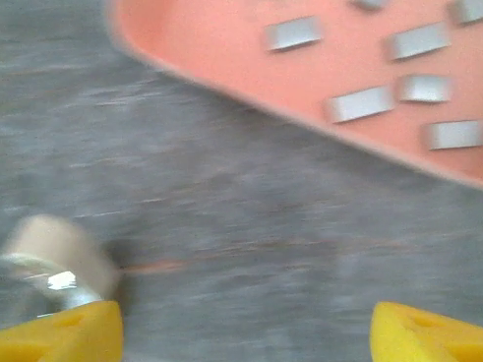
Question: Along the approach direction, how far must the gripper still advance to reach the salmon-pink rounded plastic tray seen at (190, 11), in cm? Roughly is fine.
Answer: 14cm

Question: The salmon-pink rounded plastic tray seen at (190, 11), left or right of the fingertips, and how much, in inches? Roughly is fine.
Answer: left by 1in

